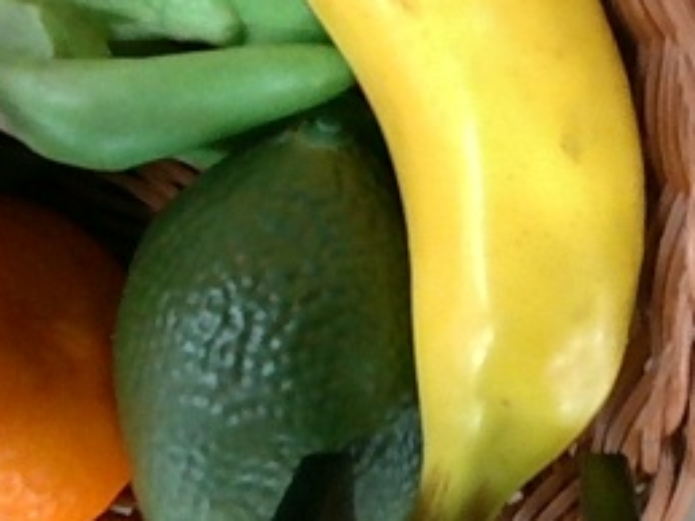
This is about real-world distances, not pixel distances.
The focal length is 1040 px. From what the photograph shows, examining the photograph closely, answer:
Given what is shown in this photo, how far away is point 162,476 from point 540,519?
62 millimetres

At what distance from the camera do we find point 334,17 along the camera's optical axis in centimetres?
15.2

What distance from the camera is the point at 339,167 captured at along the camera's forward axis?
17.0cm

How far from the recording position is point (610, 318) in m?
0.151

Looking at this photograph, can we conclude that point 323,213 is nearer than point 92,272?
Yes

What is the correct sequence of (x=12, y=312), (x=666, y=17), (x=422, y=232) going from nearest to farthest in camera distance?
(x=666, y=17), (x=422, y=232), (x=12, y=312)

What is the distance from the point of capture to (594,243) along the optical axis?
0.148m

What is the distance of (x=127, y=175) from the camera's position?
0.222 meters

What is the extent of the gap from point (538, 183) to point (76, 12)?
8.2 centimetres

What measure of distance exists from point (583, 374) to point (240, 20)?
0.079 meters

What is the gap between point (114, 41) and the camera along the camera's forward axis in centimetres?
17.9

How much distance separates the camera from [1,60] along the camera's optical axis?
6.64 inches

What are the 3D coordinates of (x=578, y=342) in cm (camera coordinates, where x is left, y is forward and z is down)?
(-3.3, 15.0, 1.2)

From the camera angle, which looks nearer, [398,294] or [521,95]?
[521,95]

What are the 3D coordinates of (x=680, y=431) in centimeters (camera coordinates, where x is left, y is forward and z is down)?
(-5.2, 15.9, 2.7)

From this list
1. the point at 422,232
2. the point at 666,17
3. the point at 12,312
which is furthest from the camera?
the point at 12,312

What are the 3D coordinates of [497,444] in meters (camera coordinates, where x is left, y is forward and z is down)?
(-0.022, 0.151, 0.026)

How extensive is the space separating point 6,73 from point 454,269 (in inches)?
2.97

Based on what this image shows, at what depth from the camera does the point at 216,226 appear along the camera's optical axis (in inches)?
6.73

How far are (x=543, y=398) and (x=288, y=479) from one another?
0.142 feet

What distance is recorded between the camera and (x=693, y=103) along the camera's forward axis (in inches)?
5.36

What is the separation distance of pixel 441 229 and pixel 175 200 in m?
0.050

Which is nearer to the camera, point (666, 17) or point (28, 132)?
point (666, 17)
